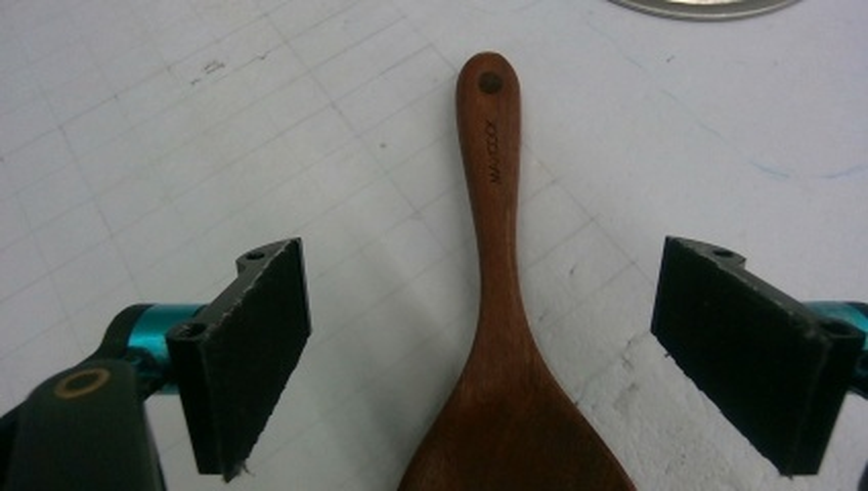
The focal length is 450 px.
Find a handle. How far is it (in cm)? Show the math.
Pixel: (486, 95)
Edges: (467, 182), (516, 182)
Size in pixels = 516 - 467 = 49 px
Physical size ≈ 1.6 cm
Distance from the camera = focal length · physical size / size in pixels = 450 · 1.6 / 49 = 14.7 cm
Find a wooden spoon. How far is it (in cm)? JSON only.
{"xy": [510, 438], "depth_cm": 12.8}
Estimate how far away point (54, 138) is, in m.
0.177
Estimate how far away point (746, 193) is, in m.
0.155
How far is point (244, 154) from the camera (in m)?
0.170
